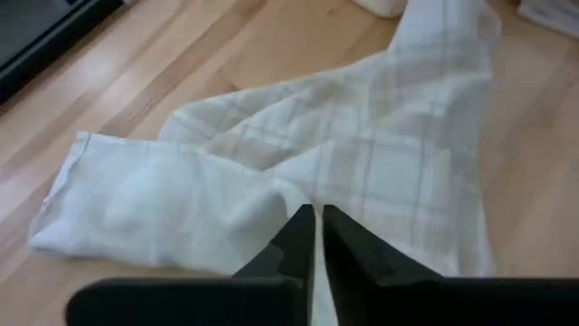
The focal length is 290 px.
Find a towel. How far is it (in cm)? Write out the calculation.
Pixel: (374, 135)
Edges: (78, 256), (478, 128)
Apparent span = √((478 - 78)² + (256 - 128)²) = 420 px
Physical span ≈ 35.6 cm
Depth = focal length × physical span / apparent span = 290 × 35.6 / 420 = 24.6 cm
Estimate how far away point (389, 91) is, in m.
0.242
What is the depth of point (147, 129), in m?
0.285
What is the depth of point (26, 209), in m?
0.262
